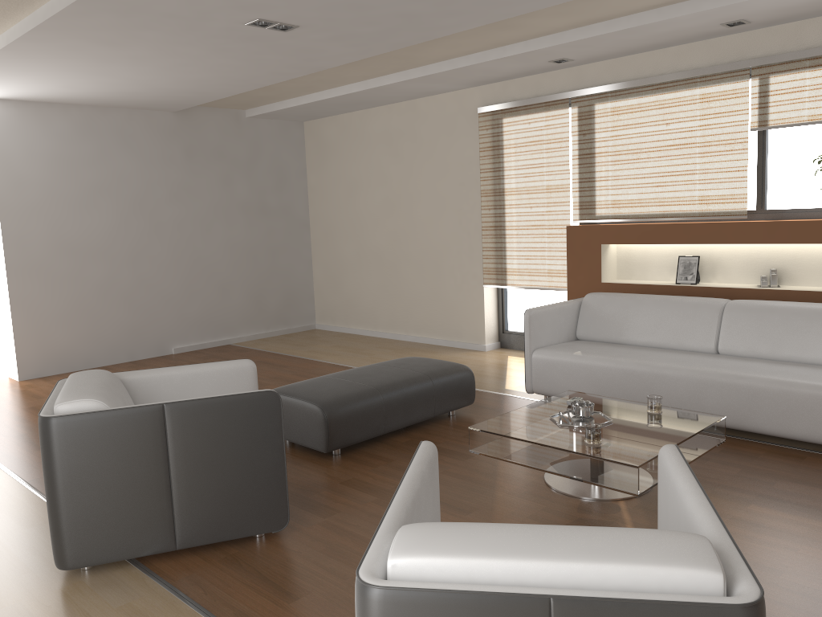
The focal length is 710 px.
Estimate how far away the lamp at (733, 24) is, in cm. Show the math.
Opposite edges: (723, 26), (748, 21)
True size ≈ 16.8 cm
Size in the image = √((748 - 723)² + (26 - 21)²) = 25 px
Distance = focal length · true size / size in the image = 710 · 16.8 / 25 = 477.1 cm
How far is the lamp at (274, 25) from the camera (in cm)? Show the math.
Opposite edges: (249, 21), (293, 29)
True size ≈ 27.0 cm
Size in the image = √((293 - 249)² + (29 - 21)²) = 45 px
Distance = focal length · true size / size in the image = 710 · 27.0 / 45 = 426.0 cm
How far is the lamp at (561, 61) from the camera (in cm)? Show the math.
Opposite edges: (550, 62), (570, 58)
True size ≈ 16.2 cm
Size in the image = √((570 - 550)² + (62 - 58)²) = 20 px
Distance = focal length · true size / size in the image = 710 · 16.2 / 20 = 575.1 cm
